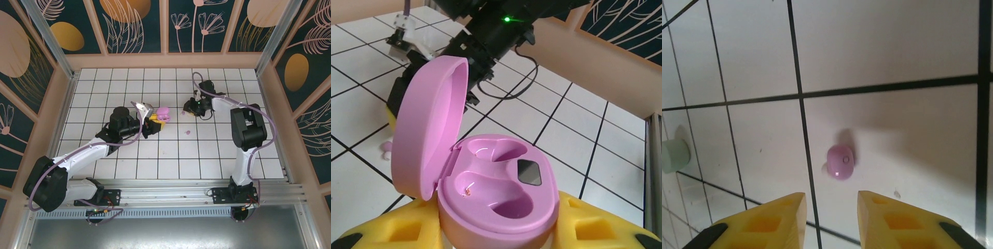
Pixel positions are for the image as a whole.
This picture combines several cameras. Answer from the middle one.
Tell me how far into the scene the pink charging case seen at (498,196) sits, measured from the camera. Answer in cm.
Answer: 8.1 cm.
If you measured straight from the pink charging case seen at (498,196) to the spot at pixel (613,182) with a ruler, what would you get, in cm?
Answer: 40.0 cm.
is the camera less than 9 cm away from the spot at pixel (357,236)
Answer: Yes.
